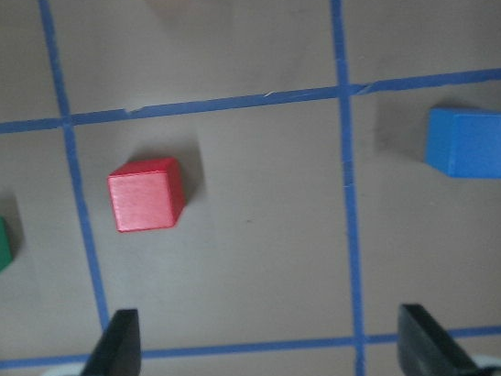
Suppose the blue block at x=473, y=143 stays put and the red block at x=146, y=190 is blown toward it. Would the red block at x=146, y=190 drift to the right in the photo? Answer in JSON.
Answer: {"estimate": "yes"}
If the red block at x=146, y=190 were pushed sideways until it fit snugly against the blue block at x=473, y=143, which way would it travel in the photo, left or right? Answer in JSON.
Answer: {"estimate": "right"}
